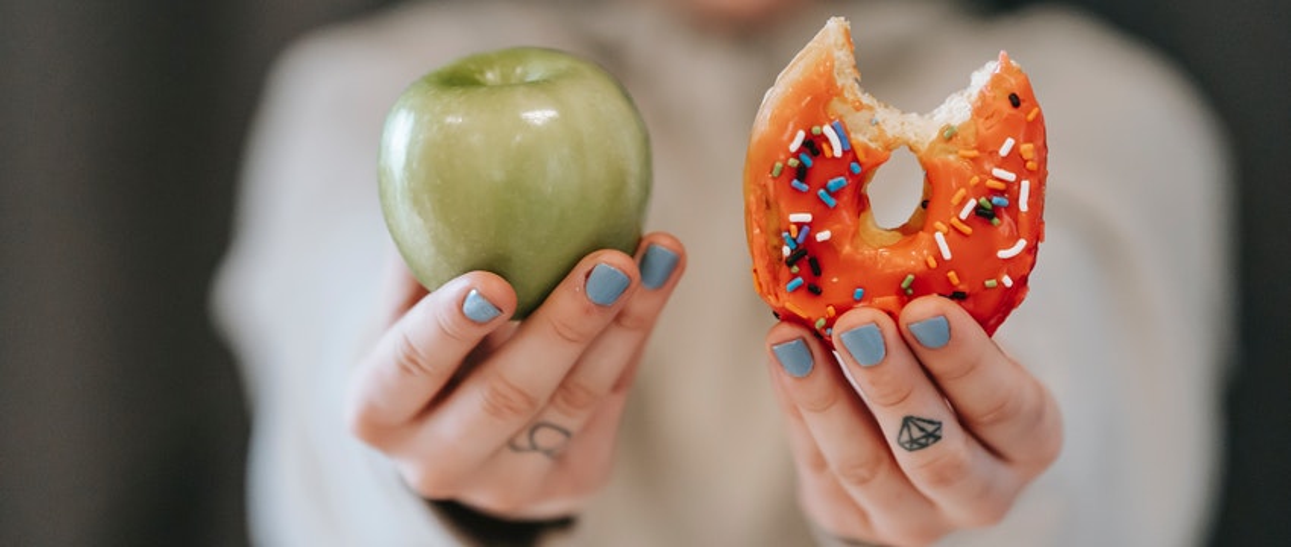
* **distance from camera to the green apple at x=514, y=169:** 45.5 centimeters.
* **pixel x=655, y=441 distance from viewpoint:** 66.9 centimeters.
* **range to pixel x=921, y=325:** 43.3 centimeters.
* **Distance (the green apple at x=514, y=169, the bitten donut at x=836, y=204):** 9.2 centimeters.
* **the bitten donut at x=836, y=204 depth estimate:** 45.4 centimeters.
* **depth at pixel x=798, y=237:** 45.3 centimeters.
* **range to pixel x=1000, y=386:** 45.3 centimeters.
